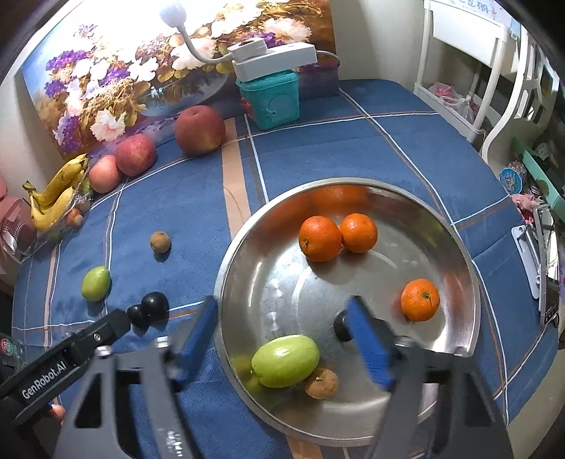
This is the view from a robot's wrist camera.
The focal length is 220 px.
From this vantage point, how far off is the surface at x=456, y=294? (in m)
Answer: 0.150
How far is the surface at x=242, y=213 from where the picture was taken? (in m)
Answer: 0.228
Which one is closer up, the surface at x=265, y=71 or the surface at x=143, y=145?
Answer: surface at x=265, y=71
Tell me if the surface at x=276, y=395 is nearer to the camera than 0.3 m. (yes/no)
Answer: Yes
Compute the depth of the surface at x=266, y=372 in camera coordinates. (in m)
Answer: 0.133
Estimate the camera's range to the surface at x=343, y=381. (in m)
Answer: 0.149
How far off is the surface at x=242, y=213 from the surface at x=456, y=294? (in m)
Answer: 0.233
